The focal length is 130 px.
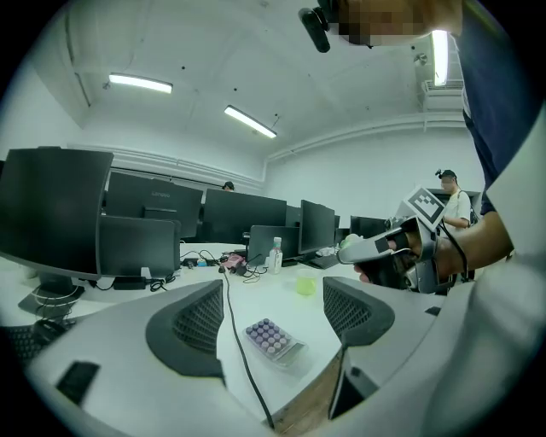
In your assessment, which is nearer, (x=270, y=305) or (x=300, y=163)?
(x=270, y=305)

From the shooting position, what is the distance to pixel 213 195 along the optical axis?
83.5 centimetres

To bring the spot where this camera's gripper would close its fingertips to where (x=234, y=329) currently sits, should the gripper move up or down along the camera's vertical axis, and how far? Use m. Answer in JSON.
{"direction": "down", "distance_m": 0.242}

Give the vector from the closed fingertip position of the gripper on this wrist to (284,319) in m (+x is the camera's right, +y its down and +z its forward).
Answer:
(0.024, 0.270, 0.228)

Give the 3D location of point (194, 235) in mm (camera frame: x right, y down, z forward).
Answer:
(-546, 135, 798)

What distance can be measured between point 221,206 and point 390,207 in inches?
102.02

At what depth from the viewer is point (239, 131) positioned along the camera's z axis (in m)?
3.056

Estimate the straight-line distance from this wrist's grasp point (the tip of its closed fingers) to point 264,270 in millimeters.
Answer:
651

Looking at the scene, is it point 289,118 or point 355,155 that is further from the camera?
point 289,118

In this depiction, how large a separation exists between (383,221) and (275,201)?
192.8 cm

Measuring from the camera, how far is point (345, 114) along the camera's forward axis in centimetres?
216.9

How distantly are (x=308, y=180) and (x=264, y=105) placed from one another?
6.622 feet

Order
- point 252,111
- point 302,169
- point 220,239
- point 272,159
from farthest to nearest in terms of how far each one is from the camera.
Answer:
point 272,159 > point 302,169 > point 252,111 > point 220,239

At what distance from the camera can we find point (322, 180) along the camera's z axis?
283.3 cm

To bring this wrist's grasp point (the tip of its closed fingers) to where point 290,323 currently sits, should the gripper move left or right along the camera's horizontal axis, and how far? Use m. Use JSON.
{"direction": "right", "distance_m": 0.041}

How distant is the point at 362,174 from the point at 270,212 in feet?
7.564

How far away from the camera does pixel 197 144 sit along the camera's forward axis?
2.678 m

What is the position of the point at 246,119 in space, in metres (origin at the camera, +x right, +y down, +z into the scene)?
(-0.541, -1.870, 2.094)

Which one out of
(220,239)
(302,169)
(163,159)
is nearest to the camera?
(220,239)

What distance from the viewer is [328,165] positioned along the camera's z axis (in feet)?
8.946

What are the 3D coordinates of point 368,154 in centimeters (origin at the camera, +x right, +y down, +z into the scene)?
(188.8, -124.1, 211.1)

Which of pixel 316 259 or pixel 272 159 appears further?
pixel 272 159

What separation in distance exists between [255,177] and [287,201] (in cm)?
131.6

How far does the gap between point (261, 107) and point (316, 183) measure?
215.2 cm

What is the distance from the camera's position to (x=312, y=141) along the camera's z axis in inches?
108.68

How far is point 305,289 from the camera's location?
47.9 centimetres

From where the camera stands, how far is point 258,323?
0.279 meters
